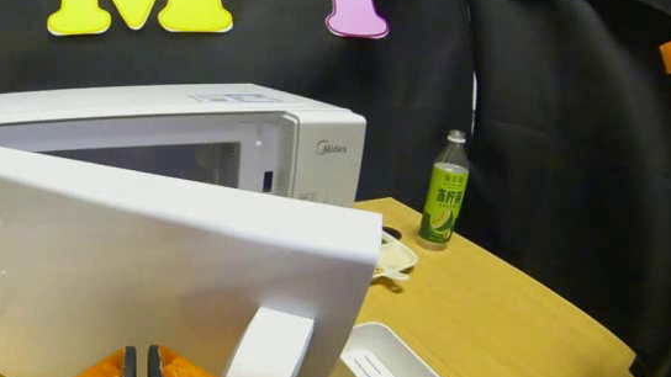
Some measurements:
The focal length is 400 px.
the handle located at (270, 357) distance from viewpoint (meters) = 0.117
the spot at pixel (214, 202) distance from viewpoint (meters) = 0.134
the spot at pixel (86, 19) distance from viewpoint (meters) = 0.501
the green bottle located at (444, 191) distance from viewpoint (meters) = 0.601
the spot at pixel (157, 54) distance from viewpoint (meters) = 0.598
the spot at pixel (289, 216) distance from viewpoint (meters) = 0.135
